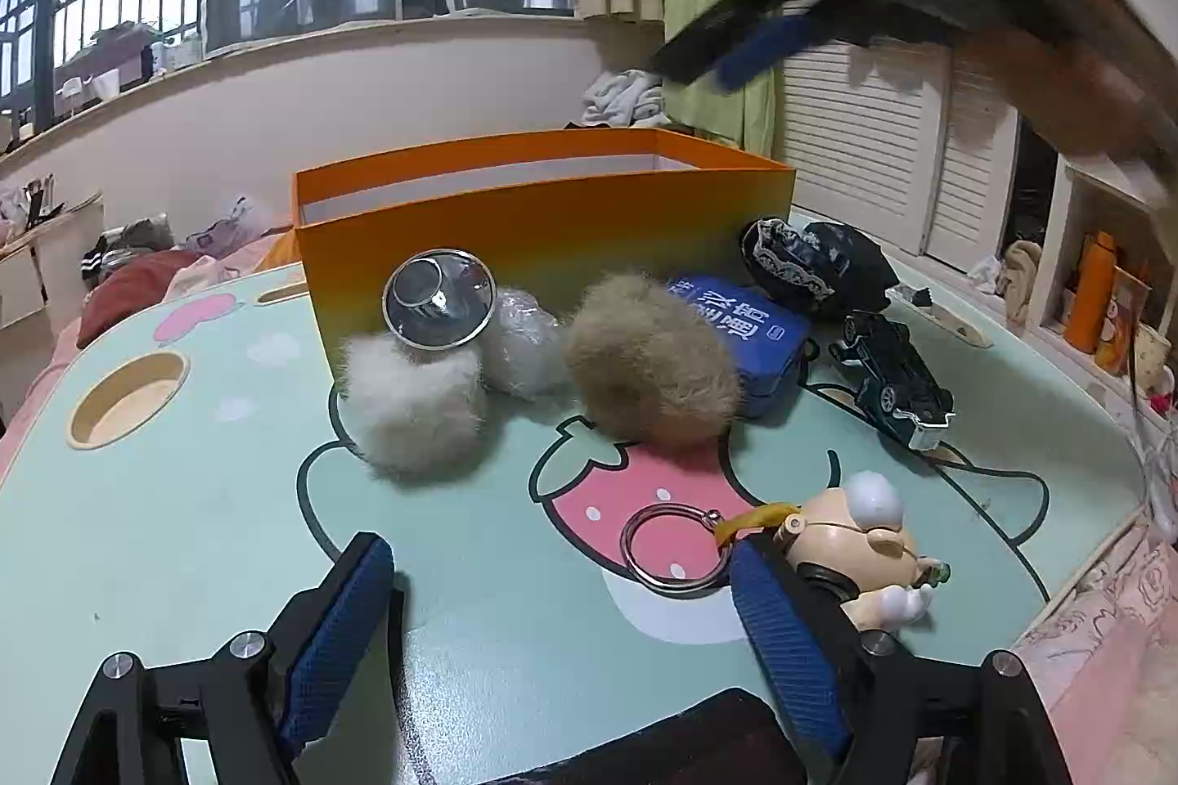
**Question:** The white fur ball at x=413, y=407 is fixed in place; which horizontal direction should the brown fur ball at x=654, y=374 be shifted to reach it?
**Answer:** left

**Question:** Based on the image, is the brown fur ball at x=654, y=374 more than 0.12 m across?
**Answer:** nope

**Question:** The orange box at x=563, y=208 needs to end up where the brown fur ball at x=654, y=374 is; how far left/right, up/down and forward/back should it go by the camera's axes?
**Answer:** right 0.026 m, down 0.062 m, back 0.028 m

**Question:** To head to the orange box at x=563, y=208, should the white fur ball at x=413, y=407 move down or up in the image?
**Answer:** up

